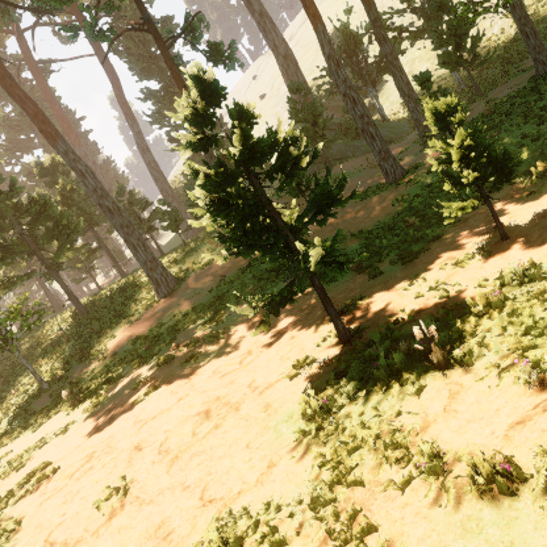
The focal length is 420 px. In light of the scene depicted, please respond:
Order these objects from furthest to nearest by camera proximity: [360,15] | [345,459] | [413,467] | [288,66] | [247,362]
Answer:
[360,15]
[288,66]
[247,362]
[345,459]
[413,467]

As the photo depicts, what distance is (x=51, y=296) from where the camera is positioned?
1823 inches

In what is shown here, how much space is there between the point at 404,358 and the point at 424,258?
4.96 meters

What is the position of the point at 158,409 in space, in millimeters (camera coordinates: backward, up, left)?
(-10575, -3176, 2656)

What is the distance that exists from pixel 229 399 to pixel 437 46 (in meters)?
23.6

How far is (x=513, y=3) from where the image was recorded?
1684 centimetres

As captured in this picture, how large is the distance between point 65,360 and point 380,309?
19526mm

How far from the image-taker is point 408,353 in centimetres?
737

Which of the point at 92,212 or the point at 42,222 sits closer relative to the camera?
the point at 42,222

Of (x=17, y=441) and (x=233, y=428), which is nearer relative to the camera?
(x=233, y=428)

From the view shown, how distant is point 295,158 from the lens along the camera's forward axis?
8.08 m

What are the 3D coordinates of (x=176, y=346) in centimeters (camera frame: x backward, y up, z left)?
(-1553, -251, 332)

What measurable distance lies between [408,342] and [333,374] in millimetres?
1519

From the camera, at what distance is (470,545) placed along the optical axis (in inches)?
156

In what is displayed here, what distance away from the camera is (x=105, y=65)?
3858cm

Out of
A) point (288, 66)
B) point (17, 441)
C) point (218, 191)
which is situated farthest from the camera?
point (288, 66)

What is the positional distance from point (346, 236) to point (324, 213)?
9.52m

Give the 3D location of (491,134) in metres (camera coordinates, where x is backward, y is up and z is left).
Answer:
(-15.67, 5.56, -8.73)

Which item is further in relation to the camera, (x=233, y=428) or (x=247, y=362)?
(x=247, y=362)

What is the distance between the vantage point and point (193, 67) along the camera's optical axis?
745 centimetres

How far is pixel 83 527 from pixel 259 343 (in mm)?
5740

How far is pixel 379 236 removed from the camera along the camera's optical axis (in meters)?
15.5

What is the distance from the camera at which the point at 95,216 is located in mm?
33159
